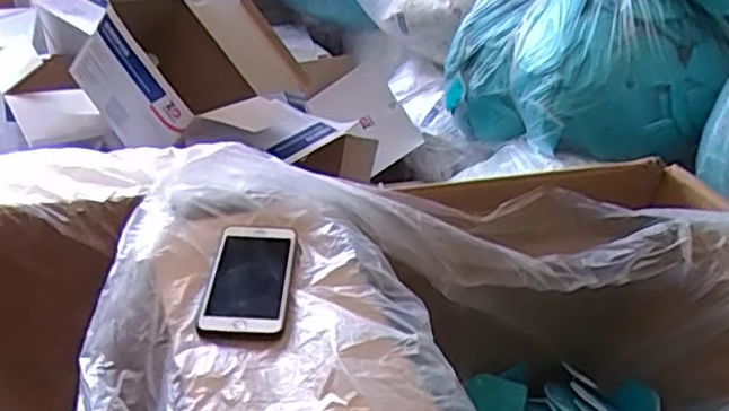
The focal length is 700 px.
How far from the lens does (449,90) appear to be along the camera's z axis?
64.70 inches

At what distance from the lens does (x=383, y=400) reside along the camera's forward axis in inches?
21.32

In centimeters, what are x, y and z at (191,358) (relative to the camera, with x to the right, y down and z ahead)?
(-15.1, 13.3, 60.8)

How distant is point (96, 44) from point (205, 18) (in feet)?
1.096

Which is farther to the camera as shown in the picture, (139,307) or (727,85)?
(727,85)

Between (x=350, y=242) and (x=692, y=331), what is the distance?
1.917 ft

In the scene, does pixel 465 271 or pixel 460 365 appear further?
pixel 460 365

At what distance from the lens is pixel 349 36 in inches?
90.51

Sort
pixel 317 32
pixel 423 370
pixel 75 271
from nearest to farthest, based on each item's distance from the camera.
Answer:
pixel 423 370
pixel 75 271
pixel 317 32

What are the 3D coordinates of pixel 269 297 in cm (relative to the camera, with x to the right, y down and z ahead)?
(-9.1, 8.8, 66.8)

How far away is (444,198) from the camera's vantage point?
0.906m

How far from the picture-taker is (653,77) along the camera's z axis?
4.390 feet

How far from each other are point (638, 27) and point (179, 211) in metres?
1.014

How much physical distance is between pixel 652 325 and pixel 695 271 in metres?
0.164

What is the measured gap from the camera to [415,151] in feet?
5.663

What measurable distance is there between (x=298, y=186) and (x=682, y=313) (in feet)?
1.943

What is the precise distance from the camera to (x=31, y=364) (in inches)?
35.33

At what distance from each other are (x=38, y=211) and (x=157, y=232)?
17.4 cm

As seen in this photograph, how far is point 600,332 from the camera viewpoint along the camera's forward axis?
3.725 ft

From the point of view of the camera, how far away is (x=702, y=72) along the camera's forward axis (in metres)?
1.337

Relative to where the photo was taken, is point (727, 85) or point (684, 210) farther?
point (727, 85)

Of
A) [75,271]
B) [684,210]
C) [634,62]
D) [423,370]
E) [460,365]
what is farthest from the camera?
[634,62]

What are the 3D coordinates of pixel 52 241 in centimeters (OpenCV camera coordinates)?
(-34.4, 3.9, 76.7)
